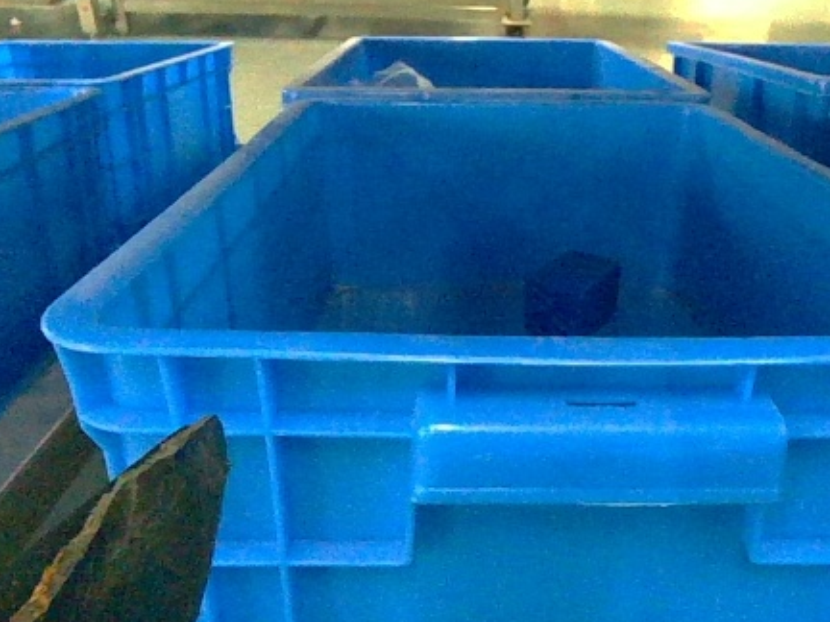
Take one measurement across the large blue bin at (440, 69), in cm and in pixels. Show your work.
Physical span ~ 34.5 cm
Endpoints: (314, 68), (667, 72)
Span in the image = sqrt((667 - 314)**2 + (72 - 68)**2) = 353 px
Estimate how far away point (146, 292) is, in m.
0.270
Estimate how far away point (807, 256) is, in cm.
41.7
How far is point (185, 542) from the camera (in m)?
0.088
